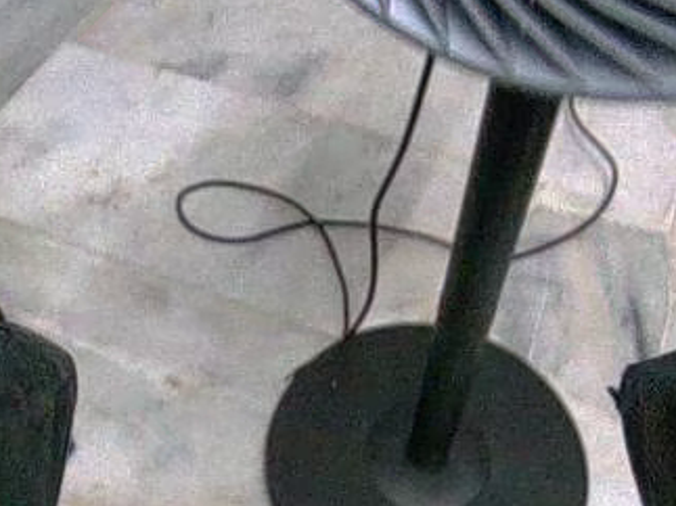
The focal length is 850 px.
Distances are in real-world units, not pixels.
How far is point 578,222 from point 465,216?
1.561 feet

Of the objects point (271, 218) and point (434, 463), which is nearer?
point (434, 463)

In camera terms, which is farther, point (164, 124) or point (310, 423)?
point (164, 124)

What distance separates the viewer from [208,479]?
768mm

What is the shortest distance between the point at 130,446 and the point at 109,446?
2.0 centimetres

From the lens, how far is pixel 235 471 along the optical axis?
0.77 metres

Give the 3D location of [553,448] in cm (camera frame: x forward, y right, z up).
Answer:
(78.0, 19.7, -18.0)

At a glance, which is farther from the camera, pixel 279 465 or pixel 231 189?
pixel 231 189

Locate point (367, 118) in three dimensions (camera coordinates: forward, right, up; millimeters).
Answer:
(1039, 33, 158)

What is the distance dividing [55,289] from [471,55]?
709mm

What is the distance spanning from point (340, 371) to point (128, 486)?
0.23 m

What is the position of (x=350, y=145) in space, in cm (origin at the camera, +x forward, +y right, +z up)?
(101.3, 1.3, 12.3)

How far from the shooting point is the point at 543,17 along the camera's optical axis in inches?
10.21

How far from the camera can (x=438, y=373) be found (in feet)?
2.09

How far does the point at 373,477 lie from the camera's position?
75.5 cm

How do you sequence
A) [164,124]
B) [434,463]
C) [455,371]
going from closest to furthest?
[455,371]
[434,463]
[164,124]

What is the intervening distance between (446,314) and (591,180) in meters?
0.47

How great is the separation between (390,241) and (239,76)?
30.6cm

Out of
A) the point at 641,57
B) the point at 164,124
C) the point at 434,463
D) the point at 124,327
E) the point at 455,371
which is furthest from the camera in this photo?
the point at 164,124

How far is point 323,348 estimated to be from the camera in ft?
2.79

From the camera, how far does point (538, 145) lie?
456 millimetres

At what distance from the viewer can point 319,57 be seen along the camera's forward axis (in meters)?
1.10

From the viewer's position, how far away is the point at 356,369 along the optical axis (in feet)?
2.69
